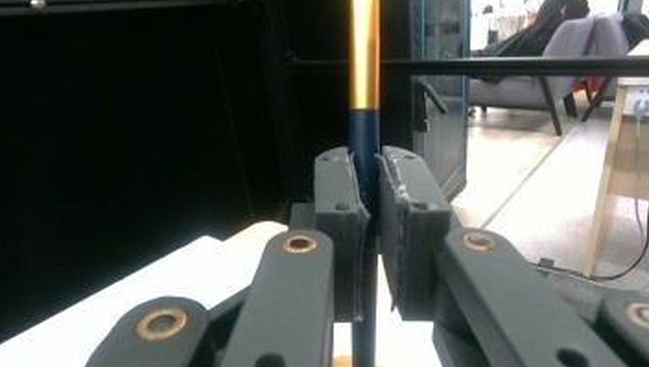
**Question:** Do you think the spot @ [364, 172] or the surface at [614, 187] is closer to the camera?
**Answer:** spot @ [364, 172]

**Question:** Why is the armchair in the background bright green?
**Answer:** It isn't green; it's greyish purple.

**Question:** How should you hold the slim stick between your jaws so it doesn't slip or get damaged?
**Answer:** With a gentle, steady grip

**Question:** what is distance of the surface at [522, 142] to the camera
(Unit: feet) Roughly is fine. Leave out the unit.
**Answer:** 9

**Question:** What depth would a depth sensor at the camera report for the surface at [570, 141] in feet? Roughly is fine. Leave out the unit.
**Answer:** 9

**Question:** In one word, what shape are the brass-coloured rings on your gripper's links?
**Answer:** Round

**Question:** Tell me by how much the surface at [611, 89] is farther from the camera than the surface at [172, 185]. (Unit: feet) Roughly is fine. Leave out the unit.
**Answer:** 7

